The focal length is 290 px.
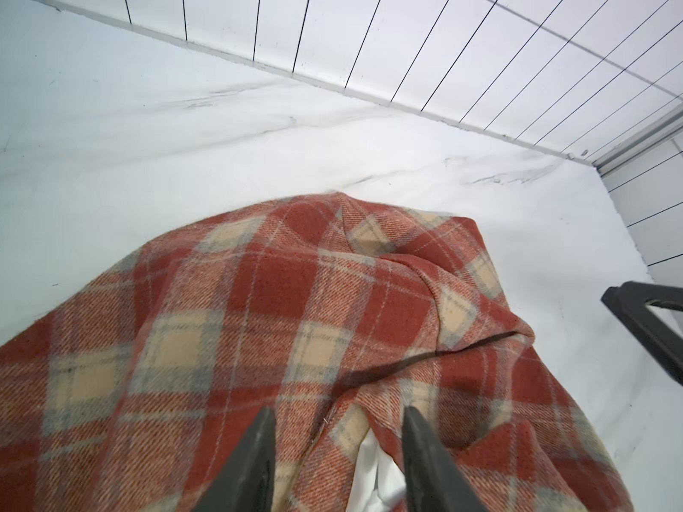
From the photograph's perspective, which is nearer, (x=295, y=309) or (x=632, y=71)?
(x=295, y=309)

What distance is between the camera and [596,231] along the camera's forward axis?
1.604ft

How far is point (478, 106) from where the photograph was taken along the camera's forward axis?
46.9 centimetres

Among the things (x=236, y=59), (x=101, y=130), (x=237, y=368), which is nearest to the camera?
(x=237, y=368)

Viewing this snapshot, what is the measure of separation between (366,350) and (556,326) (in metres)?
0.29

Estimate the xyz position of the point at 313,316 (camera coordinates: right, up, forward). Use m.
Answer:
(-0.019, -0.038, 0.192)

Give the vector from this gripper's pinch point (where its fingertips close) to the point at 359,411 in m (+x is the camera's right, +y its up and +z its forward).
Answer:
(0.016, -0.050, 0.104)

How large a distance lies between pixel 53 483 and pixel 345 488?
0.547 feet

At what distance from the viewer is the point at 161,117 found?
0.849 feet

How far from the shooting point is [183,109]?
10.70 inches

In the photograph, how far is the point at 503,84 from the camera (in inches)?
17.36

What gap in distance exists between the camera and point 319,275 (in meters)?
0.19

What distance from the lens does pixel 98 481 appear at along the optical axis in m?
0.13

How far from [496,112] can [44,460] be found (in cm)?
62.4

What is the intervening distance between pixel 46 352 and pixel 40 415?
33mm

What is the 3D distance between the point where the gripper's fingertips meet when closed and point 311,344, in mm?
99

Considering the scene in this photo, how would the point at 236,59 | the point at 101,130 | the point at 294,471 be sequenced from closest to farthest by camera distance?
the point at 294,471 → the point at 101,130 → the point at 236,59

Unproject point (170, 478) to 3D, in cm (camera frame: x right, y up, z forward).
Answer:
(-8.6, -10.5, 14.0)

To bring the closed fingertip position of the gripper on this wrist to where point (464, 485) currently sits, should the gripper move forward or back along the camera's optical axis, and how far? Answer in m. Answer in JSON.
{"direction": "back", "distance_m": 0.029}

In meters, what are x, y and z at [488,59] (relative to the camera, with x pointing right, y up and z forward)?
(0.200, 0.253, 0.404)

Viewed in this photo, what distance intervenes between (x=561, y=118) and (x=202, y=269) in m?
0.61

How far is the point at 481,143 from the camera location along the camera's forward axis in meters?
0.46

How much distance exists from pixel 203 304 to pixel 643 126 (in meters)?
0.77

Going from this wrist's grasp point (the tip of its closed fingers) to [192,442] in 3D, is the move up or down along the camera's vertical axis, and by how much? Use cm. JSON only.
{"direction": "down", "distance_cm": 4.2}

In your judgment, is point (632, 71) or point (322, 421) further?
point (632, 71)

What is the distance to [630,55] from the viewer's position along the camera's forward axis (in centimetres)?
42.5

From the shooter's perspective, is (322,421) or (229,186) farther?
(229,186)
